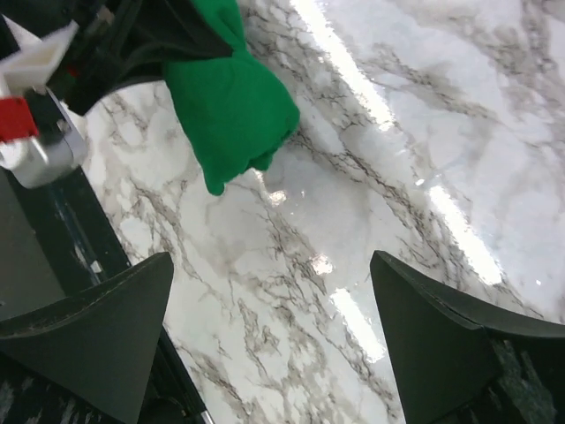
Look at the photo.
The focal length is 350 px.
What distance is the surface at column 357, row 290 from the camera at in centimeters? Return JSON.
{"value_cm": 35.0}
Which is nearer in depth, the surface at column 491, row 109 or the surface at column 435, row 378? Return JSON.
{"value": "surface at column 435, row 378"}
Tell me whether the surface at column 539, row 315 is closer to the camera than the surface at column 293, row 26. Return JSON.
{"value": true}
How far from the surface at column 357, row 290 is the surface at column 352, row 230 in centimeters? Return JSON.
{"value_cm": 6.1}
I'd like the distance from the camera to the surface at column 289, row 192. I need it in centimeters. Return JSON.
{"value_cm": 36.6}
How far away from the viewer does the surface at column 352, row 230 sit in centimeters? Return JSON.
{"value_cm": 34.7}
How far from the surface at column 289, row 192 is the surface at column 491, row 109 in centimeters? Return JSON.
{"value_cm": 20.0}
